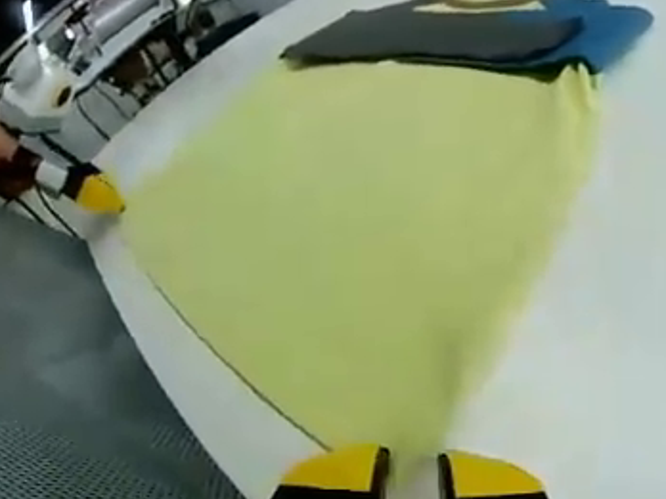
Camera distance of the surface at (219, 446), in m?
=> 0.154 m
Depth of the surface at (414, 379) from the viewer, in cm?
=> 13.6 cm
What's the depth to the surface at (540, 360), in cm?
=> 11.9 cm
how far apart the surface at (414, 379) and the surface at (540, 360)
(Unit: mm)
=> 45 mm
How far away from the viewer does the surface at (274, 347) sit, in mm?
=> 174 mm
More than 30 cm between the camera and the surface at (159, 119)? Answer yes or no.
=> Yes
